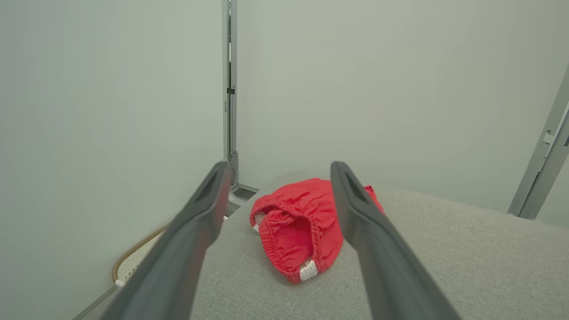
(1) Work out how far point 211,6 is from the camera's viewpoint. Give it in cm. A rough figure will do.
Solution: 71 cm
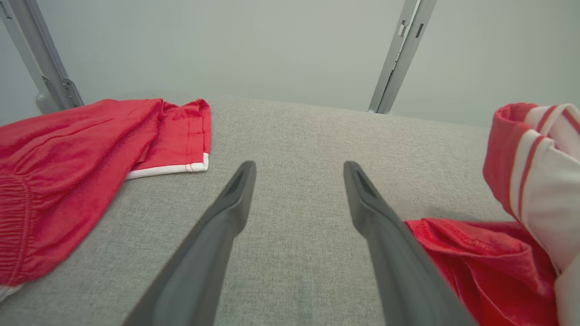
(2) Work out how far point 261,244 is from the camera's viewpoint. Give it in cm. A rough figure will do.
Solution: 18 cm
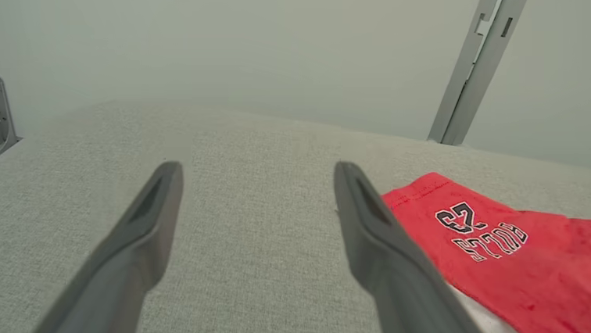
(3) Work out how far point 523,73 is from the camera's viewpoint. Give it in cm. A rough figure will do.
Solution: 77 cm
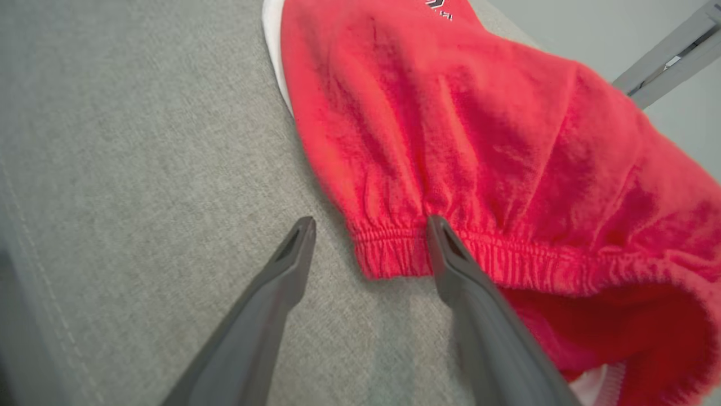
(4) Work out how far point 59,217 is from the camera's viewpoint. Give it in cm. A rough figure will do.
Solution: 11 cm
